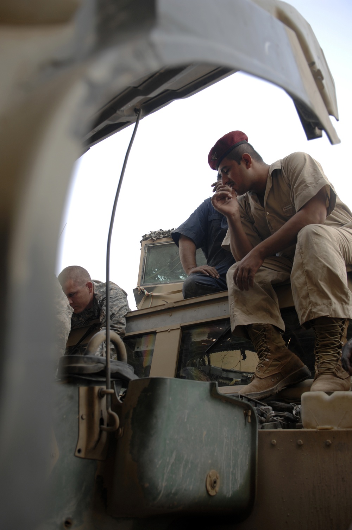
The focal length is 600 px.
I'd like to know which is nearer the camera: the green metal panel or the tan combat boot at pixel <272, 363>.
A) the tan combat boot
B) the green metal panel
B
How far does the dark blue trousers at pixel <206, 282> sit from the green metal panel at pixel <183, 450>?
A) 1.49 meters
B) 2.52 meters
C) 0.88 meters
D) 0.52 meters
A
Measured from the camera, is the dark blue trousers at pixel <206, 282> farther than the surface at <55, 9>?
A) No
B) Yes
B
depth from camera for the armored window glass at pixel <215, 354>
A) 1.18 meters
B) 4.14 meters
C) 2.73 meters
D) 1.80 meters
C
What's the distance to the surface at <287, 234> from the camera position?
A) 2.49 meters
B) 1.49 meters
A
